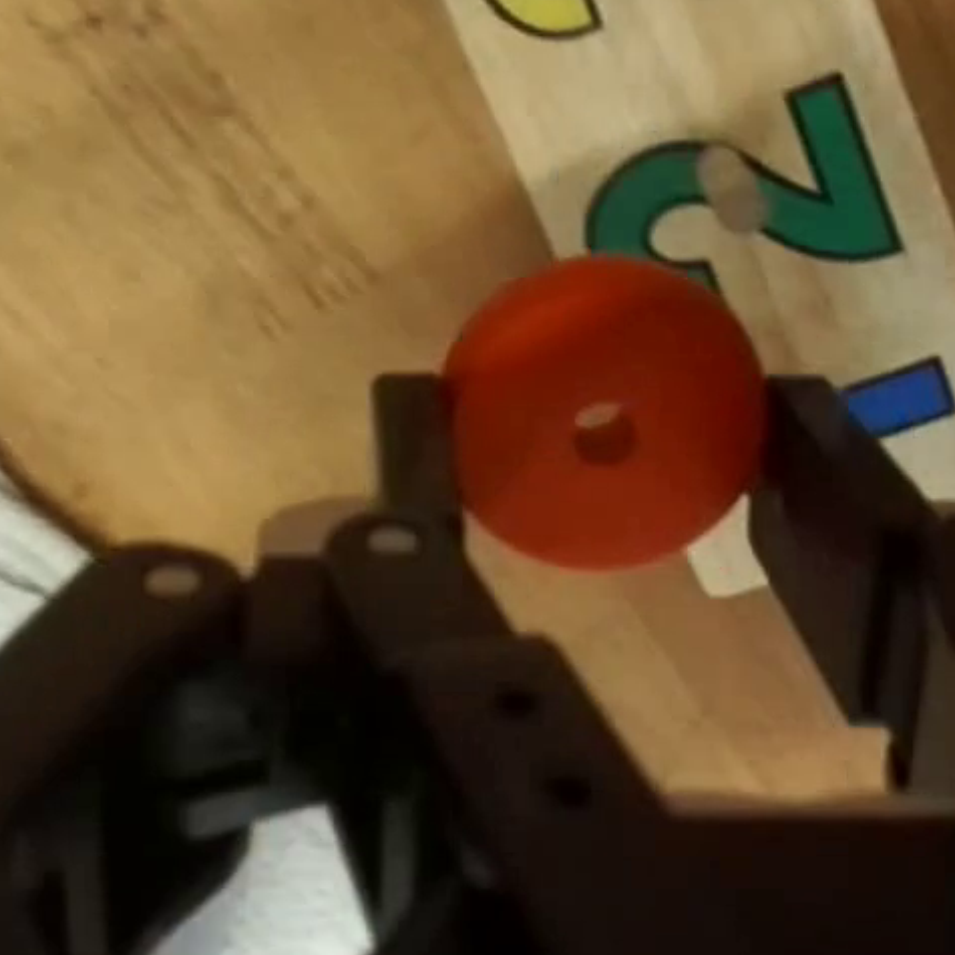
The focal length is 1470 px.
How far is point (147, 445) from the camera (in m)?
0.25
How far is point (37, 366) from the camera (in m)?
0.24
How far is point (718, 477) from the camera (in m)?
0.16
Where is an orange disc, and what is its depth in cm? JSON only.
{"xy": [547, 411], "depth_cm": 16.2}
